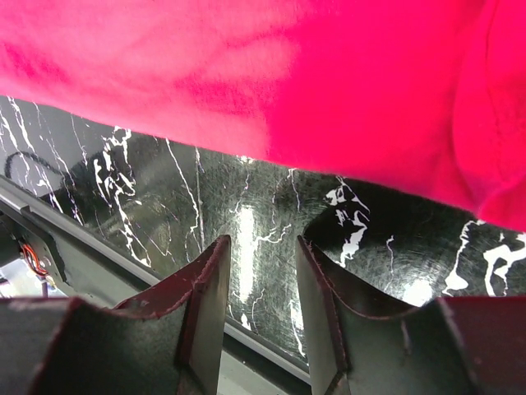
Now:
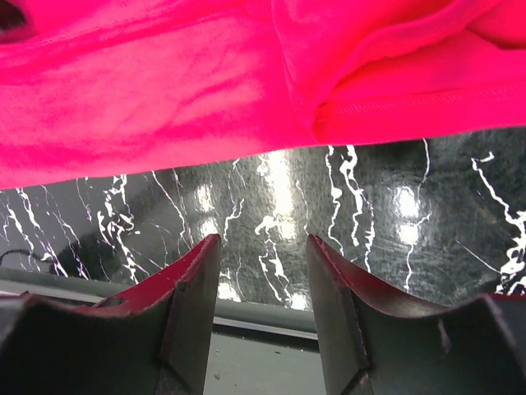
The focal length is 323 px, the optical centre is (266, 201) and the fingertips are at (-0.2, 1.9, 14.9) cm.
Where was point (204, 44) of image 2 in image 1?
out of view
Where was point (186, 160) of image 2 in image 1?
[212, 141]
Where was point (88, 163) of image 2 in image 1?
[77, 95]
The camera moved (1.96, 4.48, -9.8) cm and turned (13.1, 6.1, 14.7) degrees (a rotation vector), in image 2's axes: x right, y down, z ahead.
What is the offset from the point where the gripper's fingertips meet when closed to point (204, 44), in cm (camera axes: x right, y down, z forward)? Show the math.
In image 1: out of view, so can't triangulate
Depth ≈ 20.6 cm
Right of the camera = (x - centre x) * depth / focal length = (204 - 266) * 20.6 / 323 = -4.0 cm
Down from the camera = (y - centre y) * depth / focal length = (44 - 201) * 20.6 / 323 = -10.0 cm
Offset = (right, down, depth) - fingertips = (-4.0, -10.0, 20.6) - (-0.2, 1.9, 14.9) = (-3.8, -11.9, 5.7) cm
Between the fingers? no
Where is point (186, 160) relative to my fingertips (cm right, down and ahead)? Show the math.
In image 1: (212, 141)
Lens distortion: small
Corrected for the turn = (212, 141) rotated by (-13.1, -6.1, -14.7) degrees = (173, 235)
Disparity in y = 235 - 160 = 75 px
Pixels from centre = 235 - 201 = 34 px
Depth = (focal length * move down - pixels from centre * move ahead) / disparity = (323 * 4.48 - 34 * (-9.8)) / 75 = (1447.04 - (-333.2)) / 75 = 1780.24 / 75 = 23.7 cm
Right of the camera = (x - centre x) * depth / focal length = (186 - 266) * 23.7 / 323 = -5.9 cm
Down from the camera = (y - centre y) * depth / focal length = (160 - 201) * 23.7 / 323 = -3.0 cm
Offset = (right, down, depth) - fingertips = (-5.9, -3.0, 23.7) - (-0.2, 1.9, 14.9) = (-5.7, -4.9, 8.8) cm
Between the fingers? no
